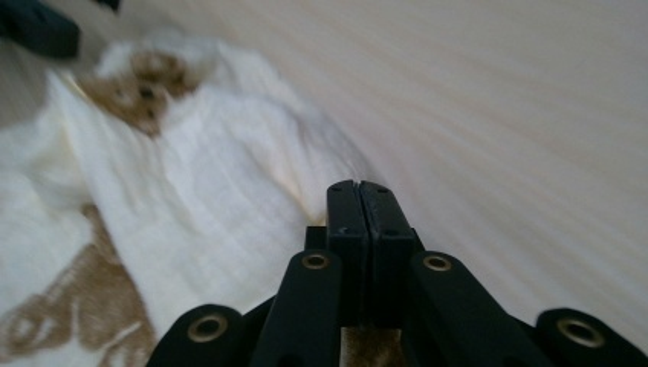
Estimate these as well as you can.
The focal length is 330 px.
The point at column 245, row 133 is at a depth of 126mm.
The point at column 234, row 136 is at a depth of 124mm.
As the crow flies, the point at column 245, row 133 to the point at column 602, row 90 is 190mm.
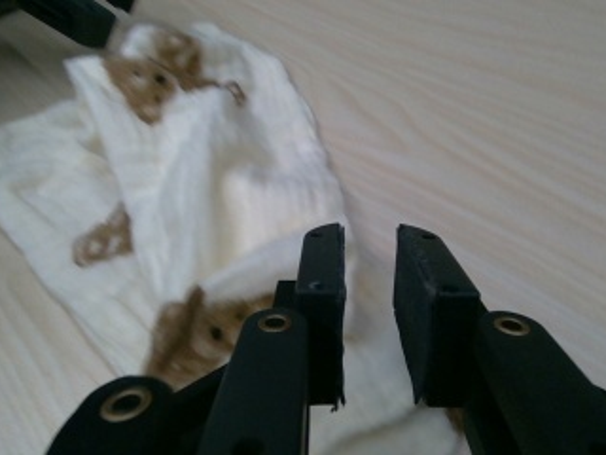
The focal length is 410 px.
The point at column 559, row 205 is at a depth of 175mm.
The point at column 137, row 357 is at a depth of 161mm.
As the crow flies, the point at column 137, row 357 to the point at column 213, row 256 is 48mm.
